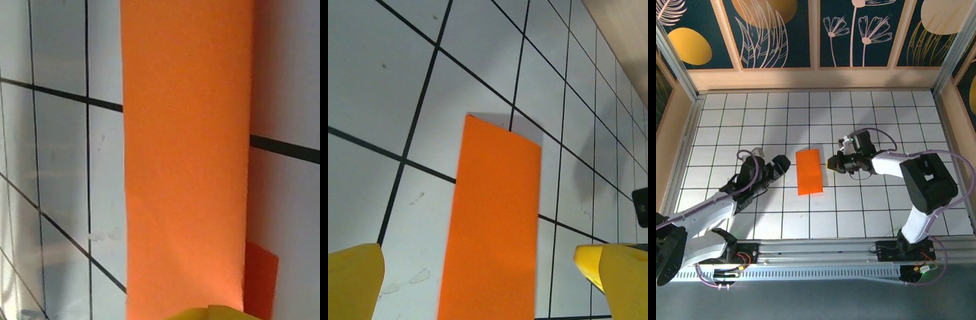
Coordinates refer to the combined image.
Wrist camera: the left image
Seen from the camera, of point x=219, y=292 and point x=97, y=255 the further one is point x=97, y=255.
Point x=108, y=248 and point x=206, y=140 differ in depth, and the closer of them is point x=206, y=140.
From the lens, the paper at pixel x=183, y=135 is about 15.5 cm away.
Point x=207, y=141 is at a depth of 14.2 cm.
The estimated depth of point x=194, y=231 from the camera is 15.4 cm.
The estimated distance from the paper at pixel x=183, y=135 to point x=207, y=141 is 1.5 cm.
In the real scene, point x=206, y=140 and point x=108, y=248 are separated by 12.1 cm, point to point.
